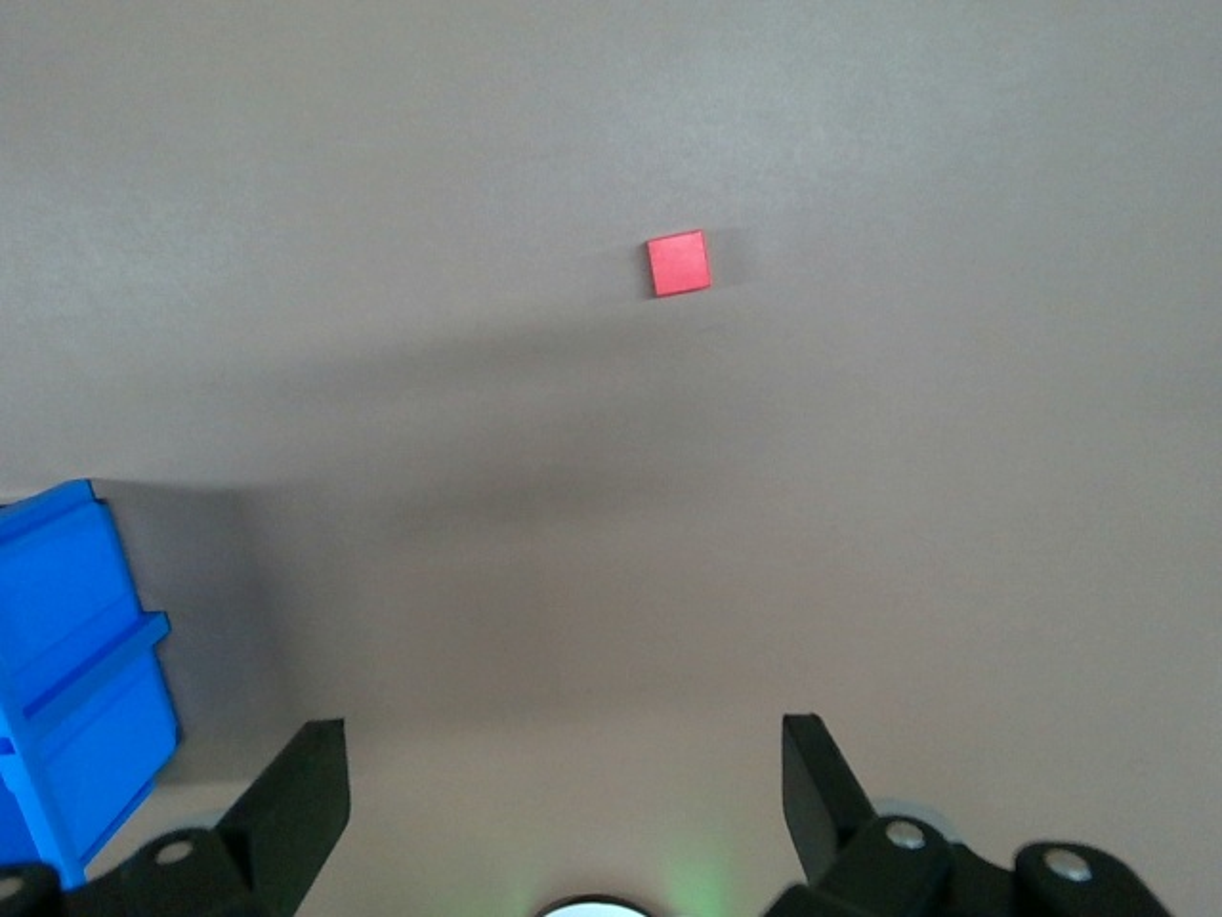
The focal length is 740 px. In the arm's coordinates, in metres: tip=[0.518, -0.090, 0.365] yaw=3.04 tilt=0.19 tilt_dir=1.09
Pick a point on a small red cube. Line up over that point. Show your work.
Small red cube: pixel (676, 256)
Going straight down, the gripper lands at: (631, 395)
Error right in the image ~ 0.031 m
Error up in the image ~ 0.094 m
Image right, in the arm's axes = (cos(yaw), sin(yaw)) = (cos(3.04), sin(3.04)) = (-0.995, 0.101)
Image up, in the arm's axes = (-sin(yaw), cos(yaw)) = (-0.101, -0.995)
Move = error right * image right + error up * image up = 0.031 * (-0.995, 0.101) + 0.094 * (-0.101, -0.995) = (-0.040, -0.090) m
New position = tip + move = (0.518, -0.090) + (-0.040, -0.090) = (0.478, -0.180) m
Distance to move = sqrt((-0.040)**2 + (-0.090)**2) = 0.098 m
Lined up to begin with (within 0.02 m)? 0.098 >= 0.02, so no
